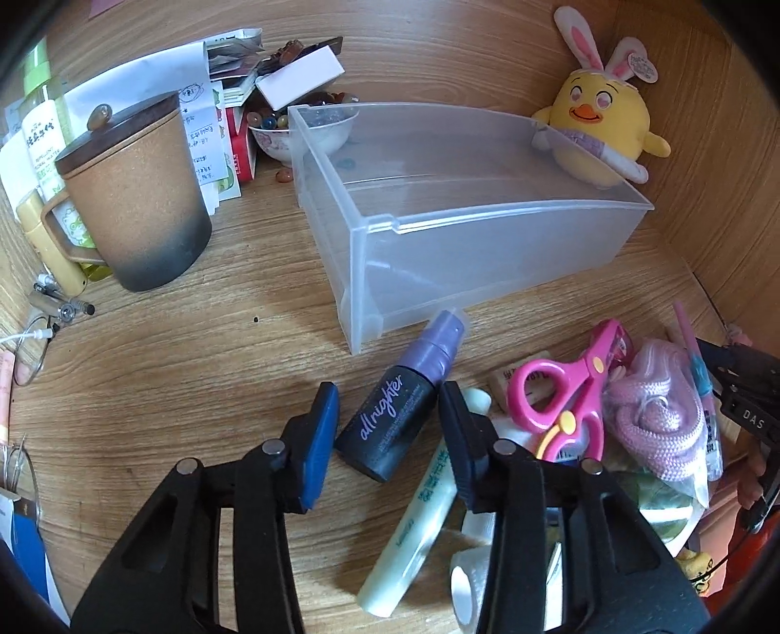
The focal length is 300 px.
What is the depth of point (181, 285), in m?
0.166
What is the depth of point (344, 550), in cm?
9.4
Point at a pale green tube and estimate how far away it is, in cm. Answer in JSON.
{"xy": [404, 553], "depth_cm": 8.6}
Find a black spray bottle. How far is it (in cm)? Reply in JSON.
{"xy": [375, 441], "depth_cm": 10.1}
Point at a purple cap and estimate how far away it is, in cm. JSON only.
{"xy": [432, 353], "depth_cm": 13.0}
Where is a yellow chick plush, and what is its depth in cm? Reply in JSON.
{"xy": [597, 108], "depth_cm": 23.9}
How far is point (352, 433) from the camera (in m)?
0.103
